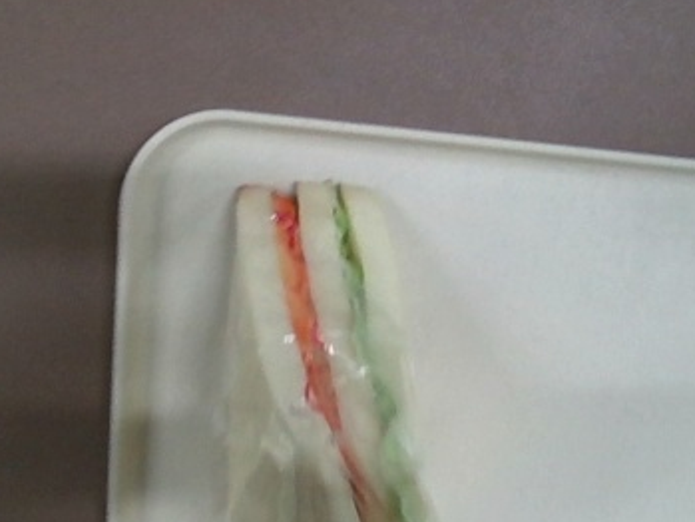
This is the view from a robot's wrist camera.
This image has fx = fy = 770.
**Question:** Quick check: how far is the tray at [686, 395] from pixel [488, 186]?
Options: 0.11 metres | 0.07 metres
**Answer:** 0.11 metres

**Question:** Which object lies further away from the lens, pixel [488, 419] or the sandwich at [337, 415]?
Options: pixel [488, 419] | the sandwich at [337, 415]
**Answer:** pixel [488, 419]

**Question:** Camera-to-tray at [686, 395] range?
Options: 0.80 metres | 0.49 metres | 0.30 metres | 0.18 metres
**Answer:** 0.30 metres

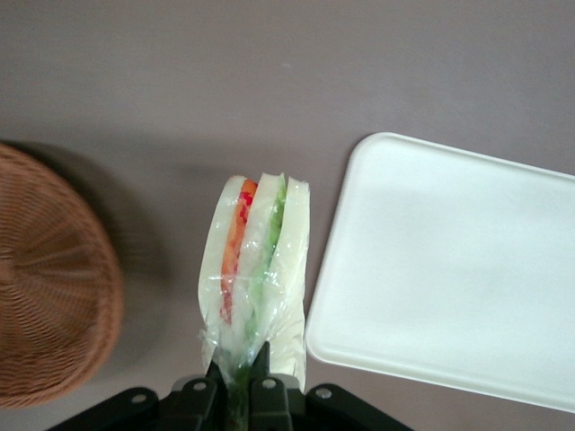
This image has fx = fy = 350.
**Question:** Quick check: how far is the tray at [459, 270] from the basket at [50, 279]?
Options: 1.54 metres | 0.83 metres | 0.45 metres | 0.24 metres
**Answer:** 0.45 metres

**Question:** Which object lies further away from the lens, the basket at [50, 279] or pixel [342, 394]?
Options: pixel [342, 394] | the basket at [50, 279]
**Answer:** the basket at [50, 279]

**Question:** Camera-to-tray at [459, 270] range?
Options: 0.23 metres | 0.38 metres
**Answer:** 0.38 metres

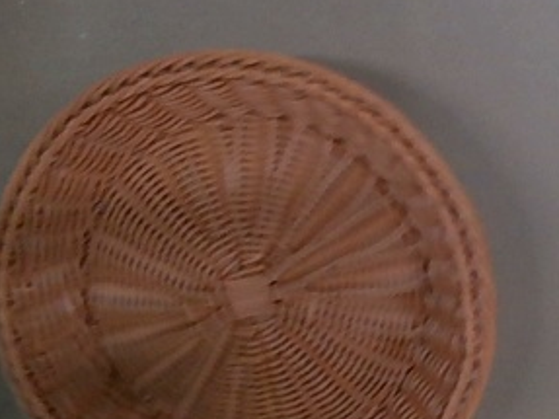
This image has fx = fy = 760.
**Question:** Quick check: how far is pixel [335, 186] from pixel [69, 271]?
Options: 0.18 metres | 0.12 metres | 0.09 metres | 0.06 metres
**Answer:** 0.18 metres

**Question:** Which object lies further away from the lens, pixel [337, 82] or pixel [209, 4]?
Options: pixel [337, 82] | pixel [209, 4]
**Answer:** pixel [209, 4]

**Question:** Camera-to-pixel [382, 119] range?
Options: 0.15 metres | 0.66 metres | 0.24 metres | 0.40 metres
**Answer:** 0.40 metres

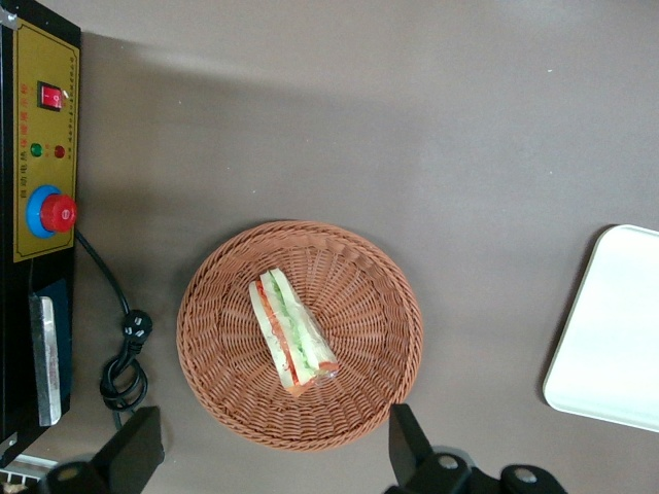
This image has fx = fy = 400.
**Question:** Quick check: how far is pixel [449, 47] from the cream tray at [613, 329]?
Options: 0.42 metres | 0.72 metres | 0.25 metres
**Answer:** 0.42 metres

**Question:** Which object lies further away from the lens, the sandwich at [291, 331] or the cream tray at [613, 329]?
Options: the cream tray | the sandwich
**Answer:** the cream tray

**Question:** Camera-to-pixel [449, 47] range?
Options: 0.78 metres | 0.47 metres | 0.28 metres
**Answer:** 0.47 metres

